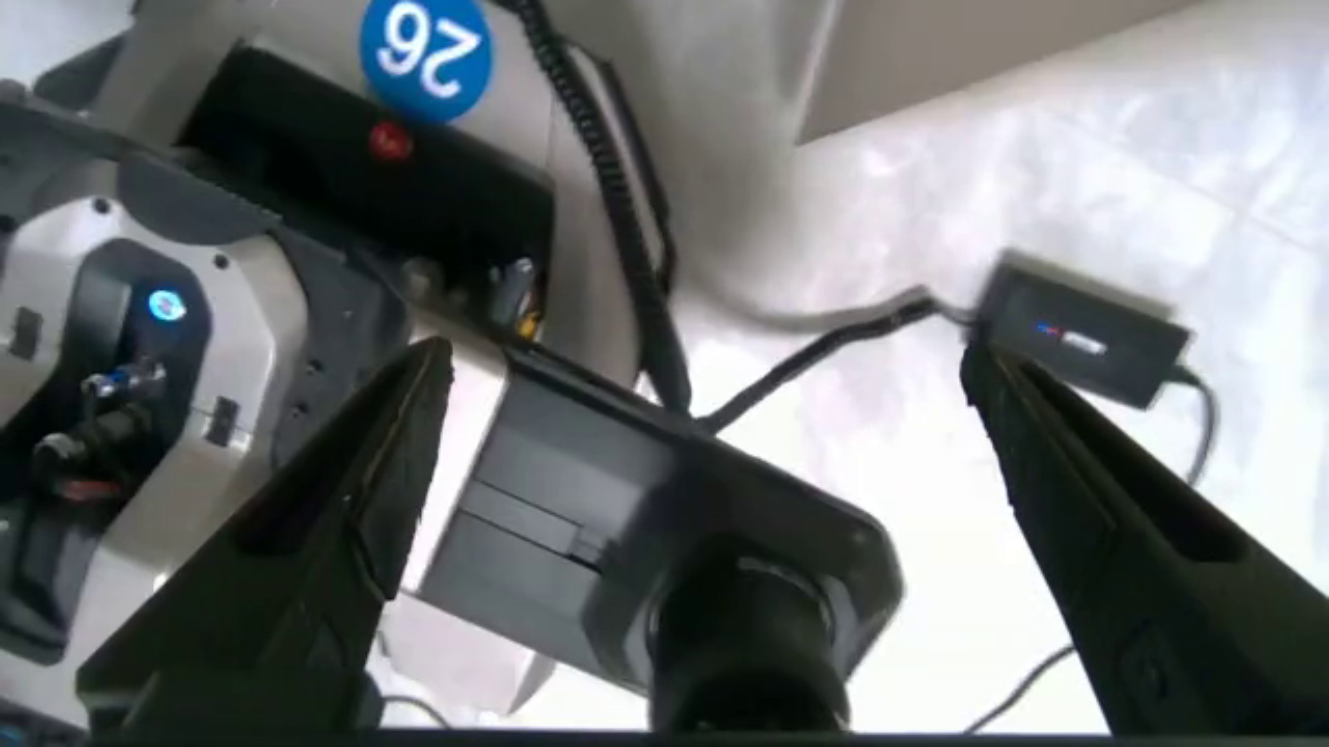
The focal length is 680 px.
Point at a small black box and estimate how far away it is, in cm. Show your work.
Position in the image: (1082, 330)
Endpoints: (980, 295), (1183, 370)
Size in pixels = sqrt((1183 - 980)^2 + (370 - 295)^2) = 216 px
Real size: about 22.0 cm
Depth = focal length * real size / size in pixels = 680 * 22.0 / 216 = 69.3 cm
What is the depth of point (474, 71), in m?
0.486
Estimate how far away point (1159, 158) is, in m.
0.696
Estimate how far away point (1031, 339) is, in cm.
71.1
